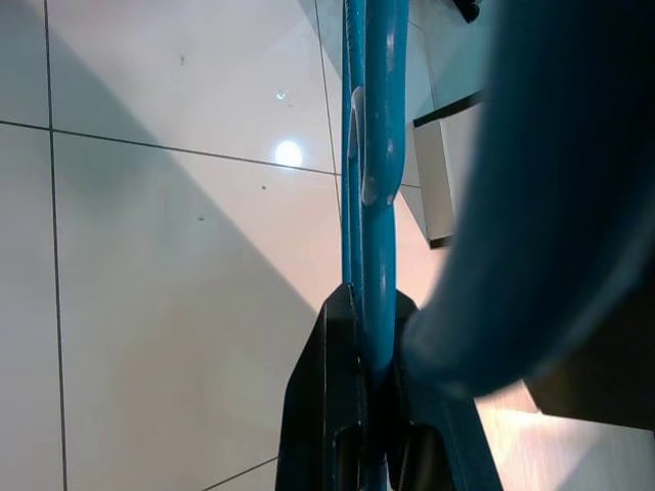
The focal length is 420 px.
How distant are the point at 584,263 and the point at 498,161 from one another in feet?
0.065

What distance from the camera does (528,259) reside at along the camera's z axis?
0.066 meters

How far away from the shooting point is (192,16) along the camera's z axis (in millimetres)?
810

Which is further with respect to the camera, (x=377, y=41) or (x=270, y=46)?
(x=270, y=46)

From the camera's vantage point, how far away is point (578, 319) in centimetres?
7.1

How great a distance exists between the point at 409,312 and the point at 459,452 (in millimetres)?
26

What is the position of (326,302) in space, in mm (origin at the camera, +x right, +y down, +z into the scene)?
(-2, 14, 88)

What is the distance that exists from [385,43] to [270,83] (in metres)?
0.893

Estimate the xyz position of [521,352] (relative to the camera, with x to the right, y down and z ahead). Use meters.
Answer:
(0.030, 0.020, 0.070)

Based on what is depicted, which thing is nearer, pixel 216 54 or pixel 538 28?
pixel 538 28

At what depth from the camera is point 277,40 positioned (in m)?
0.931

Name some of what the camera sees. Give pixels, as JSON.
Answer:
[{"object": "blue plastic hanger", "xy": [368, 153]}]

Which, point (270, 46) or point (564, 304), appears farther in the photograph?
point (270, 46)

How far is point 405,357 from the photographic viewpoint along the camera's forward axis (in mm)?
74

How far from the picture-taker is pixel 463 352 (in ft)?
0.234

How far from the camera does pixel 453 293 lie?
2.93 inches

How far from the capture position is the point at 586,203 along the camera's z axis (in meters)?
0.061
